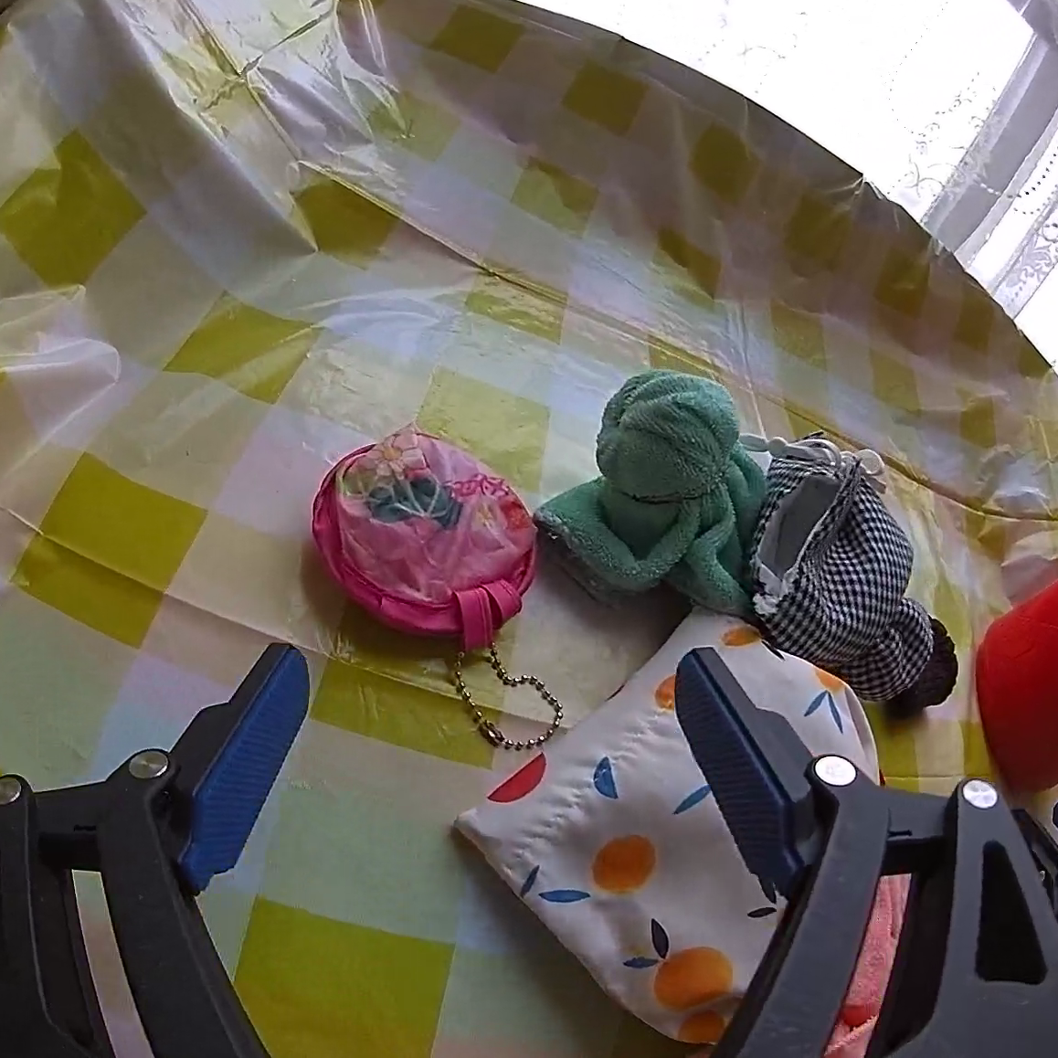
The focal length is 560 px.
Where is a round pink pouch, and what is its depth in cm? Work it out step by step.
Location: (424, 545)
Endpoints: (326, 474), (521, 600)
Apparent span = √((521 − 326)² + (600 − 474)²) = 232 px
Actual span ≈ 7.5 cm
Depth = focal length × actual span / apparent span = 560 × 7.5 / 232 = 18.1 cm
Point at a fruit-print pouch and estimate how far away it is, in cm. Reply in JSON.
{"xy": [646, 840], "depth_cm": 12.7}
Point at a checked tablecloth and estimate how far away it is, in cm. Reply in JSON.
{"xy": [134, 383], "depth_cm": 19.6}
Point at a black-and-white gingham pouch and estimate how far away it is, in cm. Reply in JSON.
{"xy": [833, 575], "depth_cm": 18.3}
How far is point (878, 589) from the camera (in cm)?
17.4
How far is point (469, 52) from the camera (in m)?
0.327
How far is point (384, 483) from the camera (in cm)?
17.5
